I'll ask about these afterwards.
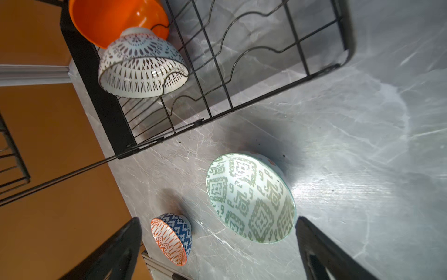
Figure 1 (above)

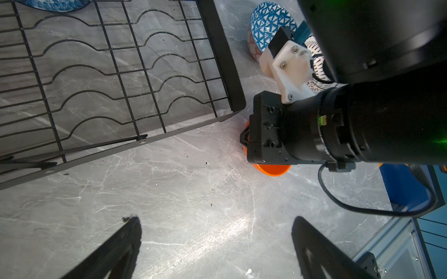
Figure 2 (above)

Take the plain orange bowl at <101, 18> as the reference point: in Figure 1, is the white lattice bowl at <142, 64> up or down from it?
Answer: down
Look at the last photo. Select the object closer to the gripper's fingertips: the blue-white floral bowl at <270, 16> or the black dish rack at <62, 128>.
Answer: the black dish rack
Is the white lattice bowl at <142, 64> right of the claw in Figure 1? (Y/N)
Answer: N
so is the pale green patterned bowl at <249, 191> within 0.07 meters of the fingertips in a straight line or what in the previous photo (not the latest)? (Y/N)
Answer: N
